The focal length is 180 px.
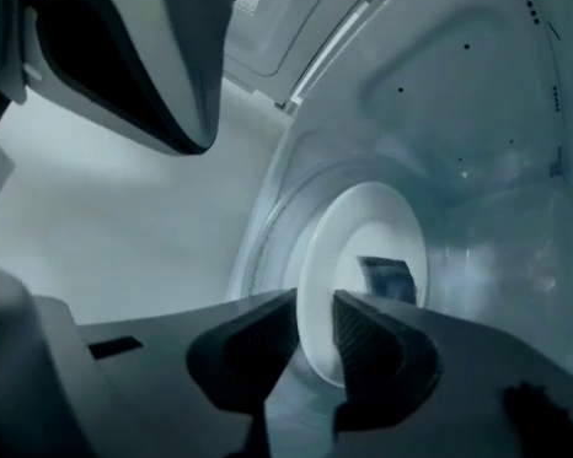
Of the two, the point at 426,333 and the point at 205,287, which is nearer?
the point at 426,333

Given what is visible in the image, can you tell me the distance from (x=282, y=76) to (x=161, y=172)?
0.408 feet

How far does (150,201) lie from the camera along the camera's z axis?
125 millimetres

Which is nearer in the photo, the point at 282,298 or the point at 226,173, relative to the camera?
the point at 282,298

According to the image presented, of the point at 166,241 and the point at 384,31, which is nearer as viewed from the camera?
the point at 384,31

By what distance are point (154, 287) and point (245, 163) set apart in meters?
0.116

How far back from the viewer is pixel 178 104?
0.052 meters

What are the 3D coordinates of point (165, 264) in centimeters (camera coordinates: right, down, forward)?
(-8.6, 2.7, 12.6)

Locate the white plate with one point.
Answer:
[347, 241]

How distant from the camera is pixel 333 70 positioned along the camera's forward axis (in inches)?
3.80

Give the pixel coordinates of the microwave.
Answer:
[515, 117]

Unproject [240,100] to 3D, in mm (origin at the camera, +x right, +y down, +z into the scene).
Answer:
(-48, -120, 151)

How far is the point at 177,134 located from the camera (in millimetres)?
66

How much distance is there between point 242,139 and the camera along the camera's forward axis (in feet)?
0.493

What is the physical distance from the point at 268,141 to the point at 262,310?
137mm

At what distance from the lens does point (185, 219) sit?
5.22 inches

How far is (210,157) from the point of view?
0.141 metres

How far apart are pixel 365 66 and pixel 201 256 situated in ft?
0.579

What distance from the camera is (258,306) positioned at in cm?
8.5
